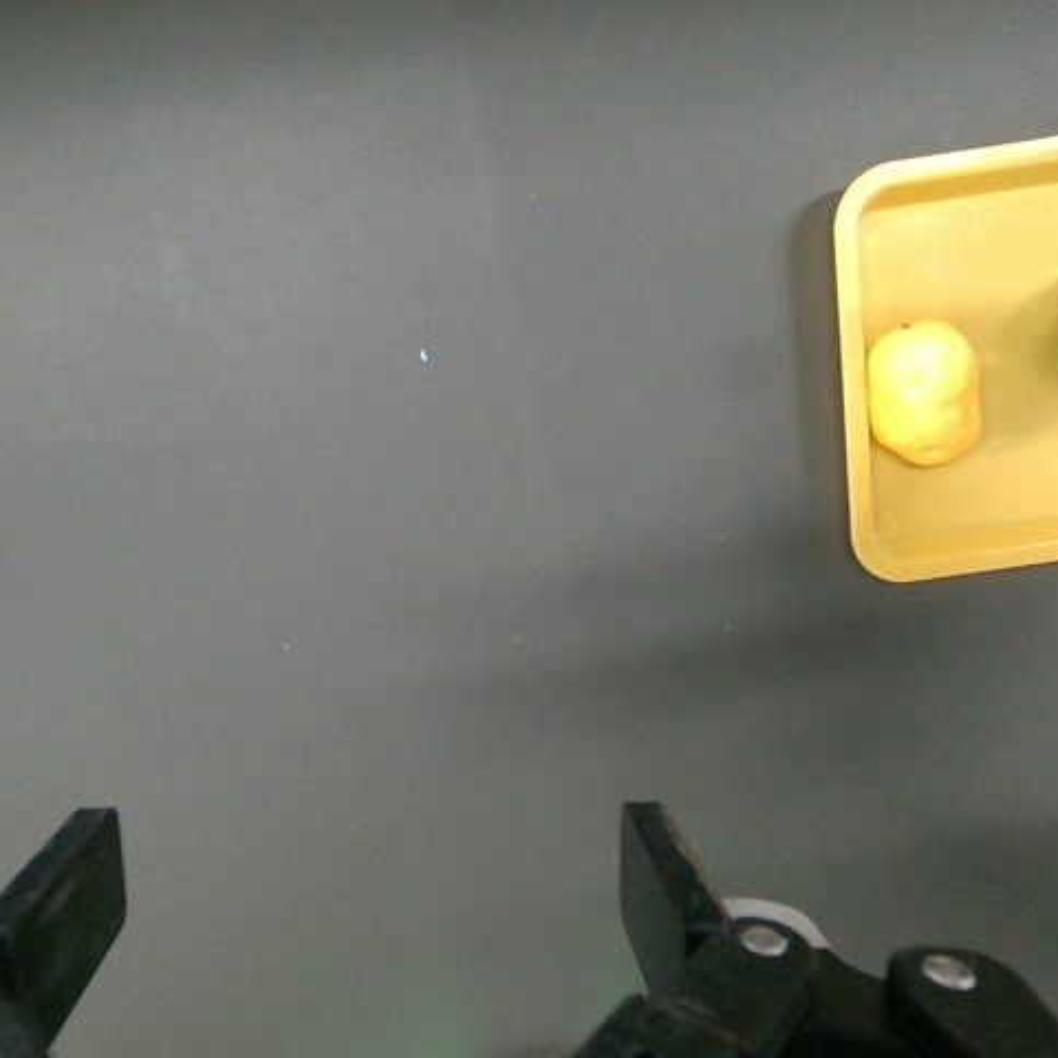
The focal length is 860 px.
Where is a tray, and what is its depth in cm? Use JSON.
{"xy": [977, 241], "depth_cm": 54.1}
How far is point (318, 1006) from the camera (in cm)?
64.7
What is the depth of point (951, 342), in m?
0.501
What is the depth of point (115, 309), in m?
0.556
